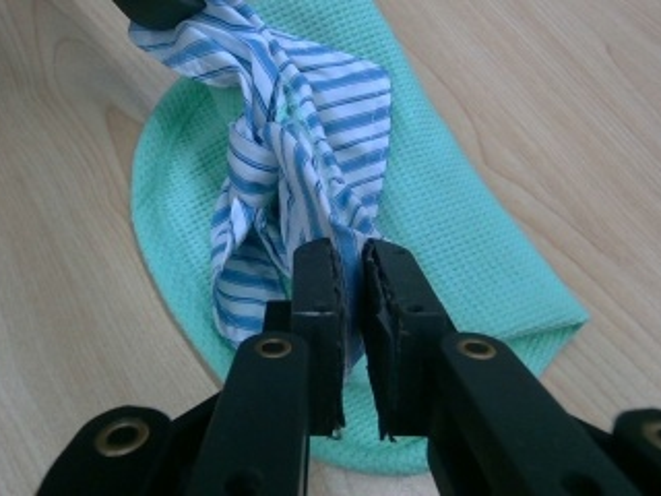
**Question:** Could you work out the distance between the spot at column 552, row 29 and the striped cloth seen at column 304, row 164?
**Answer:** Around 20.5 cm.

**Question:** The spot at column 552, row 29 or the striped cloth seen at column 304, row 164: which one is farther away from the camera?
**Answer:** The spot at column 552, row 29.

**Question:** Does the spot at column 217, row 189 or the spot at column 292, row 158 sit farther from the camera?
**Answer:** The spot at column 217, row 189.

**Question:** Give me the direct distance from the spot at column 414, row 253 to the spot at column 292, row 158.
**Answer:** Around 7.3 cm.

